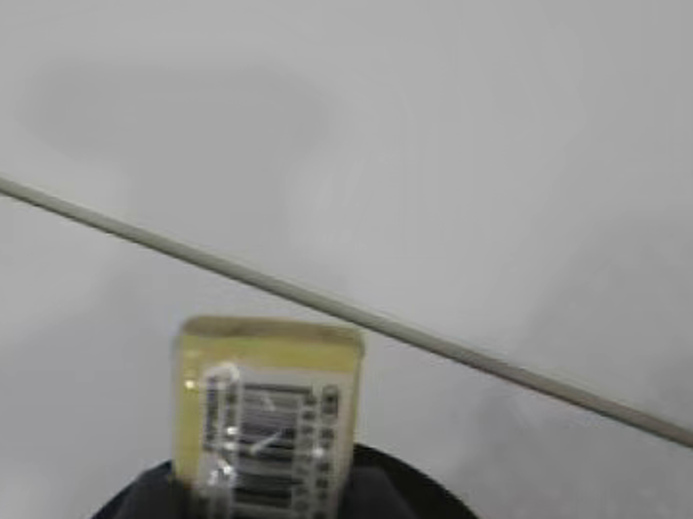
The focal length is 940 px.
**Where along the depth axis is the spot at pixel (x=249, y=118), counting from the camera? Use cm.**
30.3

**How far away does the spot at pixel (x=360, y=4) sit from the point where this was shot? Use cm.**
32.7

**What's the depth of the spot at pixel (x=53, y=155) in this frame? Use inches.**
11.4

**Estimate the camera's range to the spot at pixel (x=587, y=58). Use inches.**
12.8

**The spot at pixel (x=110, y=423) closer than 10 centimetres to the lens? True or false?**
false

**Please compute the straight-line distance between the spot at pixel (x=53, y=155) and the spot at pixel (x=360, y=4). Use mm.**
115

